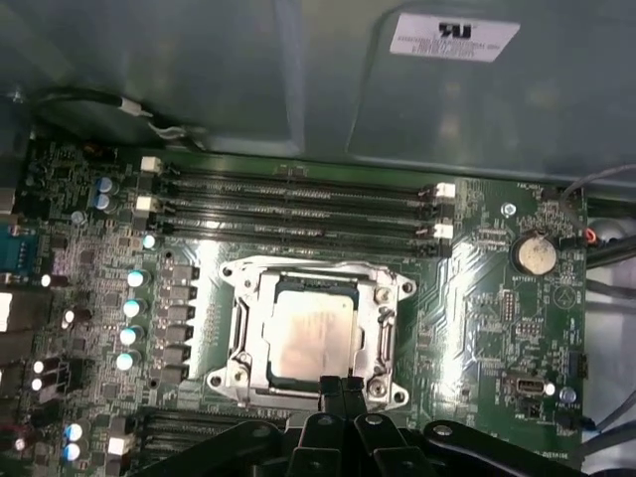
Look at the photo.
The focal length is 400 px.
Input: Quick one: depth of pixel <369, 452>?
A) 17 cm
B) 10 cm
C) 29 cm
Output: B
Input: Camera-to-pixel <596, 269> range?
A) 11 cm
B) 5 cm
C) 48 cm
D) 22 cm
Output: D
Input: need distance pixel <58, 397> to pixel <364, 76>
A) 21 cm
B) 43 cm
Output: A
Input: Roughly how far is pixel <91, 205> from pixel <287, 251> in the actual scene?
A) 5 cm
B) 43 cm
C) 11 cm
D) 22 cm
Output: C
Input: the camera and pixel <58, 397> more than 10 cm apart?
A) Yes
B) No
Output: A
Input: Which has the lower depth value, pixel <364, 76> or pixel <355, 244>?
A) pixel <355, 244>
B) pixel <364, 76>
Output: B
